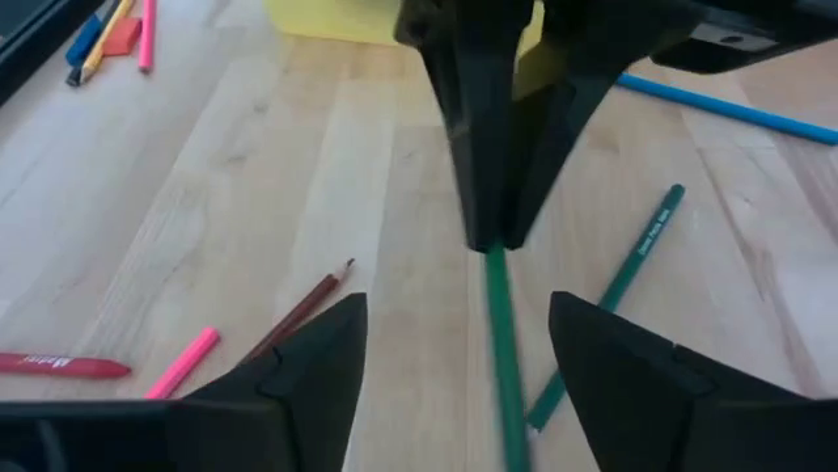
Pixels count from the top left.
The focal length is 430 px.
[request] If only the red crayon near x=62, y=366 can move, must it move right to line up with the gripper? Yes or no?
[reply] yes
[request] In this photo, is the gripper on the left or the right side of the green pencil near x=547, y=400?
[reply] left
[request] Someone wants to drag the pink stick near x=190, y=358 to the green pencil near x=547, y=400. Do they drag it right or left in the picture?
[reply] right
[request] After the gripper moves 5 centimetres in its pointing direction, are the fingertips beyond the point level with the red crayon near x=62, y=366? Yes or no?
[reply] no
